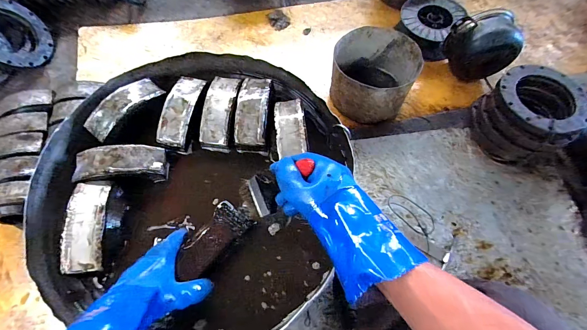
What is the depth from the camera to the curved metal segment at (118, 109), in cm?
59.6
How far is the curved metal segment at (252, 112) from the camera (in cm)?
61.2
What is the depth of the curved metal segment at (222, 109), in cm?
62.2
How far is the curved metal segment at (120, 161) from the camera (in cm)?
56.5
